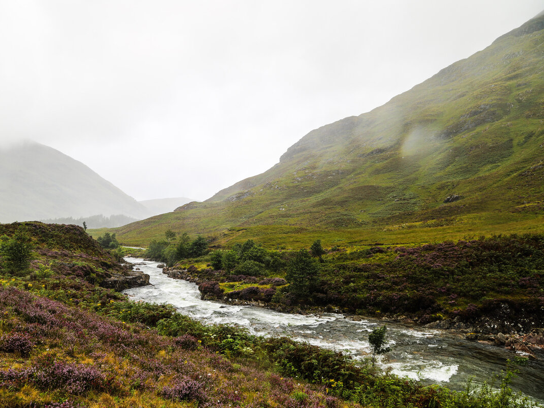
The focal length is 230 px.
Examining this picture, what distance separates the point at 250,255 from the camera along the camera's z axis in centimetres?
5436

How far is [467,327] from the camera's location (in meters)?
25.7

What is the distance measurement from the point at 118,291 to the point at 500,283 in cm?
5115

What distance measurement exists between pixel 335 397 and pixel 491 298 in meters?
26.5

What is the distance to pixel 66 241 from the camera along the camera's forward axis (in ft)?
144

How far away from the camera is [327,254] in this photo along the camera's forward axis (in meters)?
54.5

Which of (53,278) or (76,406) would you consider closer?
(76,406)

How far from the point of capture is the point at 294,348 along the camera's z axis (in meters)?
15.7

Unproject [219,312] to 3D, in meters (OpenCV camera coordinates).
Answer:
(-7.10, 14.44, 30.80)

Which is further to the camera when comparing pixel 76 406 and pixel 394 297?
pixel 394 297

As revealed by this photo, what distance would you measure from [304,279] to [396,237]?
3957 centimetres

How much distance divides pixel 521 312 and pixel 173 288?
4795 centimetres

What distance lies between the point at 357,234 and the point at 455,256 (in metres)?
43.6

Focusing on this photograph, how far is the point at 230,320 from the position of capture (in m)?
28.0

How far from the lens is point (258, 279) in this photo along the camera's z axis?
4426 centimetres

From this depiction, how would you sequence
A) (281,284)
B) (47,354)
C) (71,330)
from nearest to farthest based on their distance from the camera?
(47,354)
(71,330)
(281,284)

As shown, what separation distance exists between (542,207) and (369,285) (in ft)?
175

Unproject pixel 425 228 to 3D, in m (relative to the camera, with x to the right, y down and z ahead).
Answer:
(42.65, 7.05, 68.08)

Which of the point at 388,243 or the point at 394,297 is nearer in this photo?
the point at 394,297

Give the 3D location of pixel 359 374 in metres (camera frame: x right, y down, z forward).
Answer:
(4.96, 9.81, 13.75)

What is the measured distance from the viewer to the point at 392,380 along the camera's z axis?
1350 cm

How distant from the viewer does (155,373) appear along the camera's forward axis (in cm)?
880

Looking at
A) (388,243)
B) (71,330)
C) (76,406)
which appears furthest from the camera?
(388,243)
